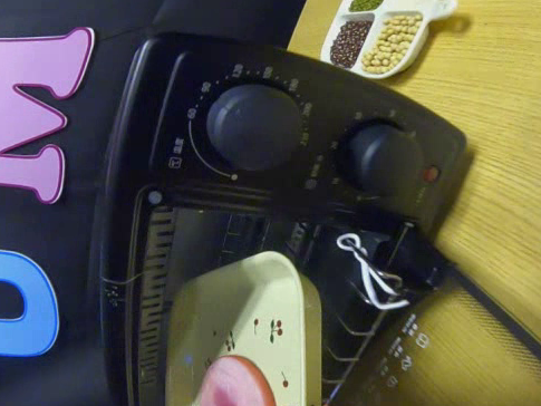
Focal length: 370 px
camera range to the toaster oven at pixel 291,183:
158 mm
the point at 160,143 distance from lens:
132 mm
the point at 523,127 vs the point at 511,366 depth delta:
25 mm
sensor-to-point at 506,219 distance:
178 mm
